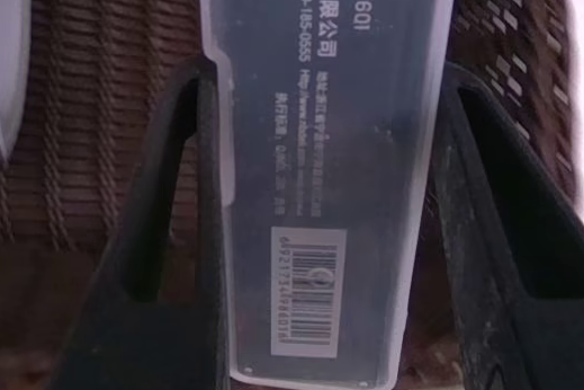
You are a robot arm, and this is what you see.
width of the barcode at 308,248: 15 mm
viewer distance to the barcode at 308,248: 154 mm
